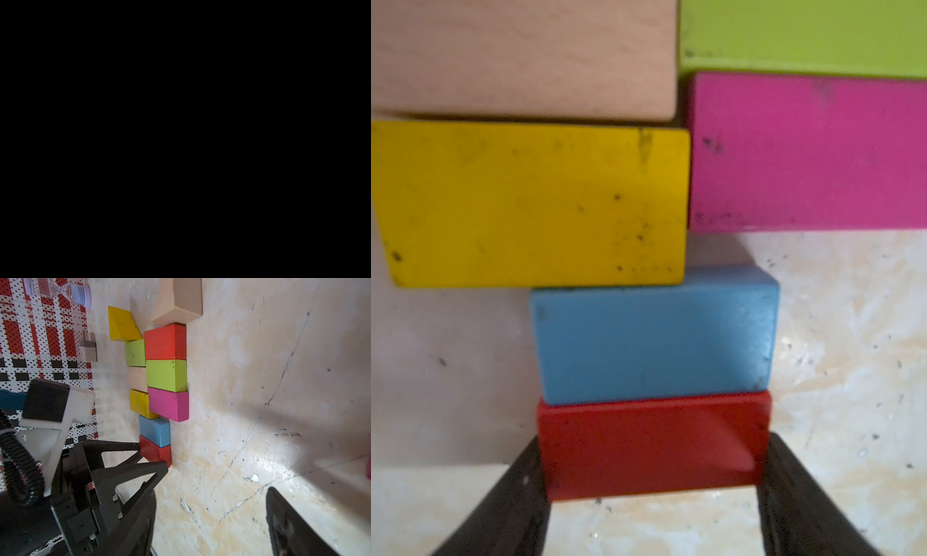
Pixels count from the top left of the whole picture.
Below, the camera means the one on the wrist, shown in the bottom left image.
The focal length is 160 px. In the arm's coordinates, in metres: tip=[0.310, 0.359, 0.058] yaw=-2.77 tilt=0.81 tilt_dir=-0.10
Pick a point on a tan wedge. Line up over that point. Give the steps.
Tan wedge: pixel (177, 294)
Going straight down, the gripper lands at: (251, 469)
Error right in the image ≈ -0.048 m
Error up in the image ≈ 0.126 m
Image right, in the arm's axes = (cos(yaw), sin(yaw)) = (cos(-2.77), sin(-2.77)) = (-0.932, -0.363)
Image up, in the arm's axes = (-sin(yaw), cos(yaw)) = (0.363, -0.932)
Move = error right × image right + error up × image up = -0.048 × (-0.932, -0.363) + 0.126 × (0.363, -0.932) = (0.090, -0.100) m
Target = tip + move = (0.310, 0.359) + (0.090, -0.100) = (0.400, 0.259) m
Length of the move = √(0.090² + (-0.100)²) = 0.135 m
Already lined up (within 0.02 m)? 0.135 ≥ 0.02, so no
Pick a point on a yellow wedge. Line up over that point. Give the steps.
Yellow wedge: pixel (122, 324)
Going straight down, the gripper lands at: (251, 469)
Error right in the image ≈ -0.179 m
Error up in the image ≈ 0.137 m
Image right, in the arm's axes = (cos(yaw), sin(yaw)) = (cos(-2.77), sin(-2.77)) = (-0.932, -0.363)
Image up, in the arm's axes = (-sin(yaw), cos(yaw)) = (0.363, -0.932)
Move = error right × image right + error up × image up = -0.179 × (-0.932, -0.363) + 0.137 × (0.363, -0.932) = (0.217, -0.063) m
Target = tip + move = (0.310, 0.359) + (0.217, -0.063) = (0.527, 0.296) m
Length of the move = √(0.217² + (-0.063)²) = 0.226 m
Already lined up (within 0.02 m)? 0.226 ≥ 0.02, so no
